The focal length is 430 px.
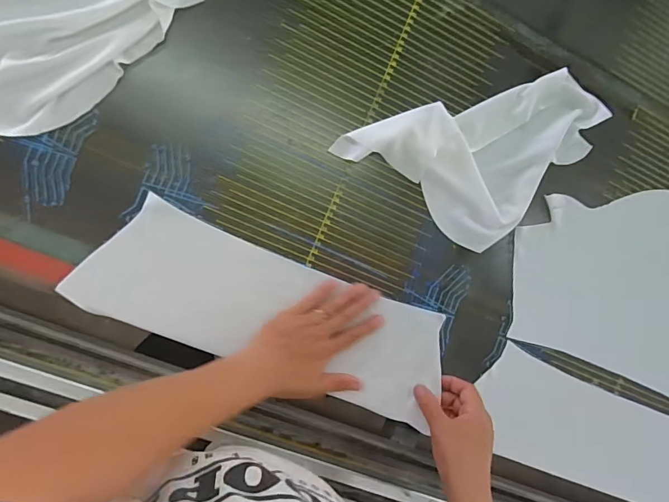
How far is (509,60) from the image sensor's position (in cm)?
57.6

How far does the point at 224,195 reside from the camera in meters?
0.513

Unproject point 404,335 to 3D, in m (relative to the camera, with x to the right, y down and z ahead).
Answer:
(0.091, 0.111, 0.561)

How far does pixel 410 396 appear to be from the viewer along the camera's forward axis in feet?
1.842

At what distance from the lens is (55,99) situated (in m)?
0.473

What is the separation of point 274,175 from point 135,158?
0.530 feet

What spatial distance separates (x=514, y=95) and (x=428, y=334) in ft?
1.112

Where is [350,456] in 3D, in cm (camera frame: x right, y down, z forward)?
(2.1, 26.7, 55.3)

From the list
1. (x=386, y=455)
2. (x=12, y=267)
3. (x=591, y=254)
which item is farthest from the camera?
(x=591, y=254)

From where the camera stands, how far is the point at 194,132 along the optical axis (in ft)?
1.656

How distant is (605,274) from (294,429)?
90.6cm

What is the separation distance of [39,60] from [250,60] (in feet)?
0.749

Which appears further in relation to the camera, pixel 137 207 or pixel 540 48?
pixel 540 48

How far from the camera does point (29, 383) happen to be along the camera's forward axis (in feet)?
1.551

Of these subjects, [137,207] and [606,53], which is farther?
[606,53]

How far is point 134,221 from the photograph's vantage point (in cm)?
49.2

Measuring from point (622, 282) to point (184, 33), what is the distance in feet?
3.408

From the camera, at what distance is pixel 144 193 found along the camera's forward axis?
1.622ft

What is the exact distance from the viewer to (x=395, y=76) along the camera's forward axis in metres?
0.546

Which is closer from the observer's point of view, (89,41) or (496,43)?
(89,41)

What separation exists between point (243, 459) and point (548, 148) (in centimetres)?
53.0

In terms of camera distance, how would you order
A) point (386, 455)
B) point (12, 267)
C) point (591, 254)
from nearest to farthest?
1. point (12, 267)
2. point (386, 455)
3. point (591, 254)

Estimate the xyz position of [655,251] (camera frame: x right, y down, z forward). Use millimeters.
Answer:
(677, 1, 900)
